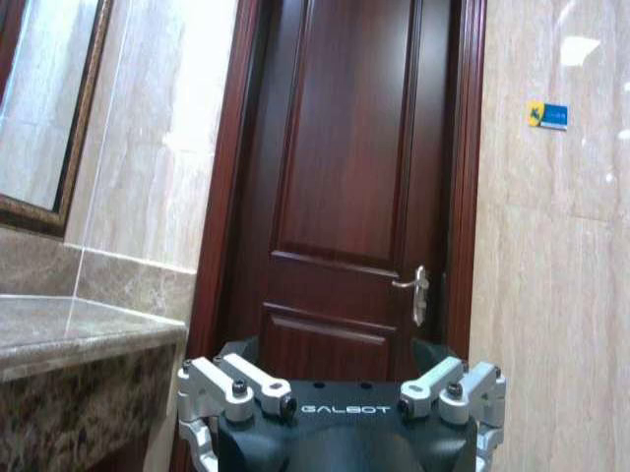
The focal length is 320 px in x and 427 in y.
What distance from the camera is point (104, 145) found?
1039 mm

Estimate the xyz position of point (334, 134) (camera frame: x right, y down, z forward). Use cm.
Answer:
(4.9, -27.7, 111.6)

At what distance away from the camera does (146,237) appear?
1.016 m

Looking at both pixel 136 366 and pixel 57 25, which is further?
pixel 57 25

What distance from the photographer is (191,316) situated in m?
0.940

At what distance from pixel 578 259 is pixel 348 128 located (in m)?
0.764

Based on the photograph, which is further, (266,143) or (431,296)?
(266,143)

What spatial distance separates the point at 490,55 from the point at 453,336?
69.8 centimetres

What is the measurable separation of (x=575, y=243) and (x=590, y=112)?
0.322 meters

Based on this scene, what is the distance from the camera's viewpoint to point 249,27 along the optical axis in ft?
3.534

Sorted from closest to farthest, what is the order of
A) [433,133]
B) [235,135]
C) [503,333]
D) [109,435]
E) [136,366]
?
1. [109,435]
2. [136,366]
3. [503,333]
4. [235,135]
5. [433,133]

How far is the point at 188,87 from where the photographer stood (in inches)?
42.61

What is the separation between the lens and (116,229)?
1020 mm

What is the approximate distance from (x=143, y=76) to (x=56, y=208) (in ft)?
1.424

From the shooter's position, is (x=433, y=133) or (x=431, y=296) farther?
(x=433, y=133)

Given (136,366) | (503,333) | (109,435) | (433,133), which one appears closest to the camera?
(109,435)

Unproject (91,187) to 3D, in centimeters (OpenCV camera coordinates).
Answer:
(-72.8, -12.4, 100.3)

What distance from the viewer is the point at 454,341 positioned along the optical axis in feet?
2.981

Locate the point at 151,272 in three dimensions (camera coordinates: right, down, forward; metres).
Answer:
(-0.516, 0.076, 0.968)

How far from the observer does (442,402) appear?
0.130 m

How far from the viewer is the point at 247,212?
1.089 m

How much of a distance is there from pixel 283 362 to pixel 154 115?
2.485ft

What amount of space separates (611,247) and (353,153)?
2.617 feet
